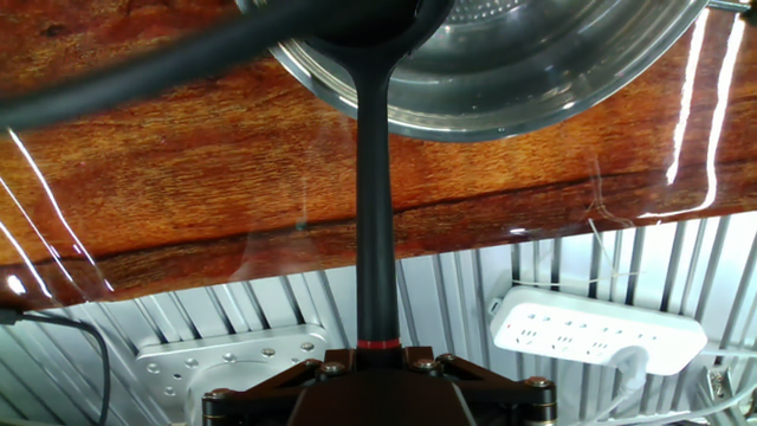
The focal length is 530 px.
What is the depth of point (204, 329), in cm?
60.2
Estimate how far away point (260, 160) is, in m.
0.470
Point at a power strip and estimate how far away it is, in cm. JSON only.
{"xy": [591, 337], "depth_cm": 58.9}
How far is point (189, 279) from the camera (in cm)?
55.5
